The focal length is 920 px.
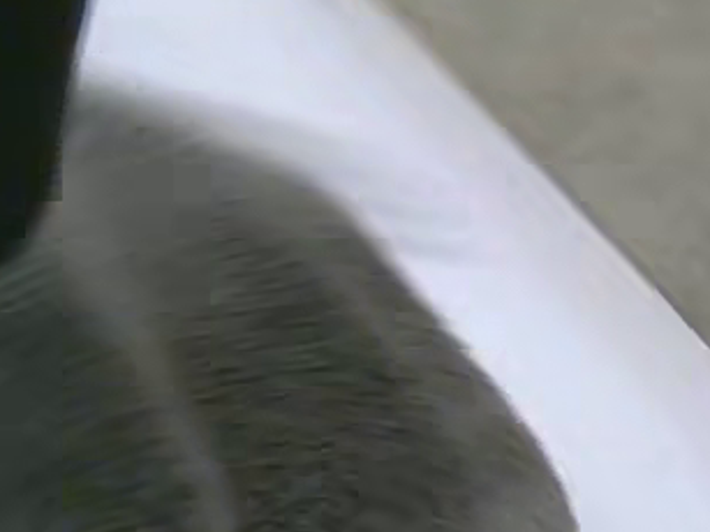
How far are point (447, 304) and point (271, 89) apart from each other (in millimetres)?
167

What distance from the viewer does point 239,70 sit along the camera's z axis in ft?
1.672

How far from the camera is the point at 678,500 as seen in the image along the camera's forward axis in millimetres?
414

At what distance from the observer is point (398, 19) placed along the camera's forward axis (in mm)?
878

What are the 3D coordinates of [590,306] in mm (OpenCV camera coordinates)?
(147, 25, 558)

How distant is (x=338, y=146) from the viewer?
509mm

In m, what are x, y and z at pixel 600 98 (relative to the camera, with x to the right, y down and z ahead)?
(0.201, -0.138, 0.725)

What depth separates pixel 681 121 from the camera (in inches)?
26.57

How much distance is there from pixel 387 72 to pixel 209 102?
0.870 ft

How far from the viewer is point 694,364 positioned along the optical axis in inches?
23.30

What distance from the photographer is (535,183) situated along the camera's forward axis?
708 mm

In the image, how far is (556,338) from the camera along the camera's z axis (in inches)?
19.00

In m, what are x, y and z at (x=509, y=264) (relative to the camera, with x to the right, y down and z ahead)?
(0.091, -0.001, 0.527)

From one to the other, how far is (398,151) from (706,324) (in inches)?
10.80

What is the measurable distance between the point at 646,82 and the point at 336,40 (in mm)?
247

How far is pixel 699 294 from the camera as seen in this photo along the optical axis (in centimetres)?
65.9
